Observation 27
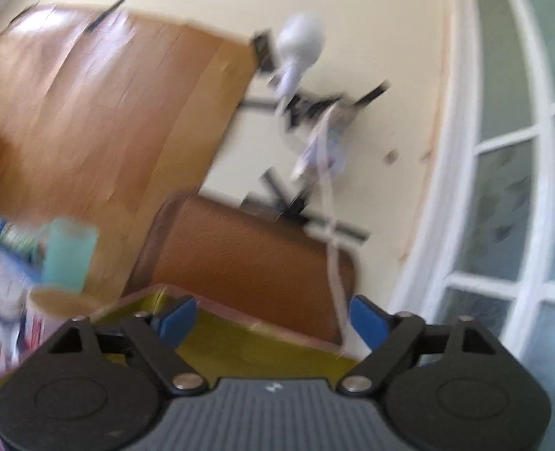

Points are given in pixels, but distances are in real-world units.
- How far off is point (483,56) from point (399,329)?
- 0.820 m
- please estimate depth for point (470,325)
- 0.075 m
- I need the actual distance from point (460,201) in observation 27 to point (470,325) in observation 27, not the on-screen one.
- 0.528 m
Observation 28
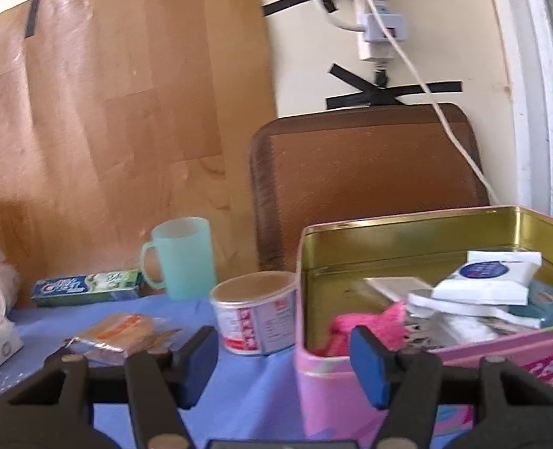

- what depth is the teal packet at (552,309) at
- 0.240 m
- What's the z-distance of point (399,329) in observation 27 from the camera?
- 0.081 m
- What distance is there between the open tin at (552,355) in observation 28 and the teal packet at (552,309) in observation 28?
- 0.086 m
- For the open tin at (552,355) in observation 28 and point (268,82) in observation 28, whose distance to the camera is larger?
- Point (268,82) in observation 28
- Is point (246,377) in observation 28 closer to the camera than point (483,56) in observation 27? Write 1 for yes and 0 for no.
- 1
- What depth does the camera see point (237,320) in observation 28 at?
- 0.326 m
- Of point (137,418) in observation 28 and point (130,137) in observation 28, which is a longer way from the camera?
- Point (130,137) in observation 28
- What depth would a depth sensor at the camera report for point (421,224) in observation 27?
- 0.533 m
